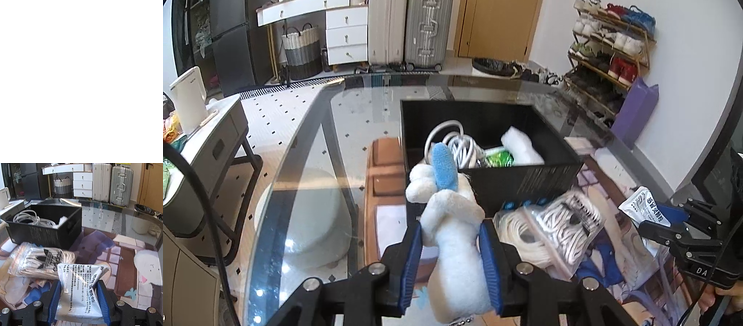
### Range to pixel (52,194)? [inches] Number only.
87.4

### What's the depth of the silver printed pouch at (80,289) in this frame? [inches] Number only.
4.4

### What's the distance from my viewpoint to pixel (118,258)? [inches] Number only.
9.4

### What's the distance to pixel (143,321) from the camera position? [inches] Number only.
2.2

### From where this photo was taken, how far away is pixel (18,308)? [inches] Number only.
5.5

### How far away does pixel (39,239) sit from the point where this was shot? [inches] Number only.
8.7

